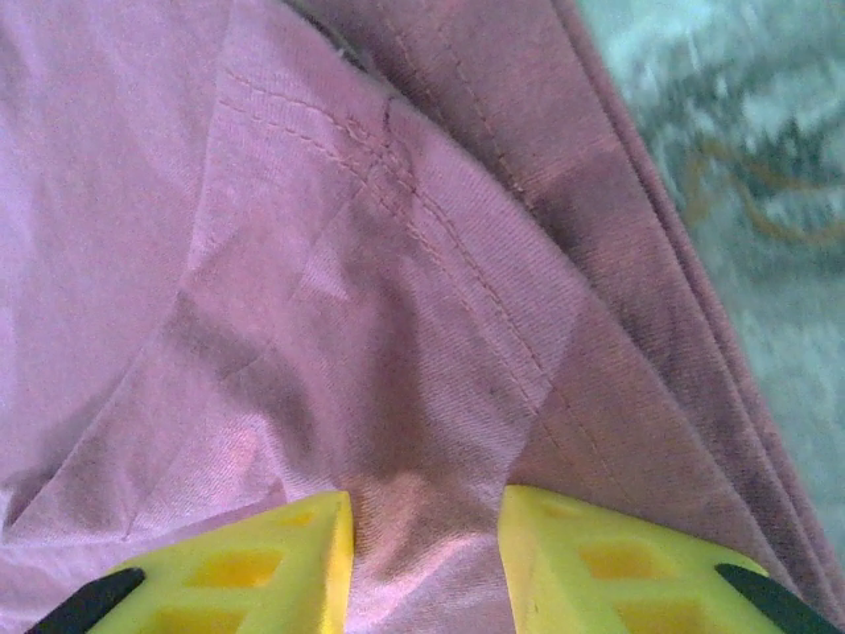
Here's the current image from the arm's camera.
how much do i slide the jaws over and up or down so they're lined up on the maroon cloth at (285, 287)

left 28 mm and up 34 mm

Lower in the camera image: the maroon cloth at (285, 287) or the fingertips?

the fingertips

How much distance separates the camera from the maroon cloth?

101 mm

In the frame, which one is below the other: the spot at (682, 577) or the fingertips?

the spot at (682, 577)

